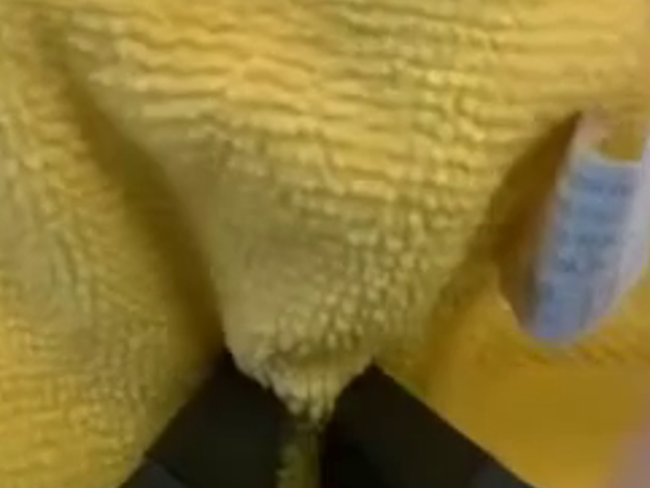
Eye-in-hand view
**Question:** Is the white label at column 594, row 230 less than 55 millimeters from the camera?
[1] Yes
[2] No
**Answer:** 2

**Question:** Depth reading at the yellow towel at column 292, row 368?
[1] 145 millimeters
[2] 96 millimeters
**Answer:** 2

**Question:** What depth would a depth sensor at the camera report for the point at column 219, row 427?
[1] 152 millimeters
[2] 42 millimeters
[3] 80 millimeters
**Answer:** 3

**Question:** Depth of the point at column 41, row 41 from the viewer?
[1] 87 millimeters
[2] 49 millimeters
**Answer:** 1

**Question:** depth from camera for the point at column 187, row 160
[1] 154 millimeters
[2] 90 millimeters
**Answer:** 2

